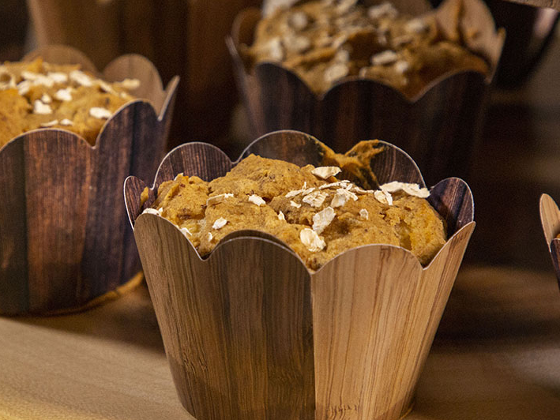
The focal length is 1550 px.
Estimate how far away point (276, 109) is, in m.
0.453
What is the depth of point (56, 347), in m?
0.410
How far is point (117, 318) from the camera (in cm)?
42.5
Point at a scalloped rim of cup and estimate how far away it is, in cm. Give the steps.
Pixel: (277, 241)
Edge pixels: (125, 204), (475, 221)
Size in pixels = √((475 - 125)² + (221 - 204)²) = 350 px
Physical size ≈ 7.6 cm
Distance from the camera = focal length × physical size / size in pixels = 1550 × 7.6 / 350 = 33.7 cm
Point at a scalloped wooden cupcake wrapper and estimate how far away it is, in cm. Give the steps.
Pixel: (296, 314)
Edge pixels: (150, 291), (434, 331)
Size in pixels = √((434 - 150)² + (331 - 291)²) = 287 px
Physical size ≈ 6.5 cm
Distance from the camera = focal length × physical size / size in pixels = 1550 × 6.5 / 287 = 35.1 cm
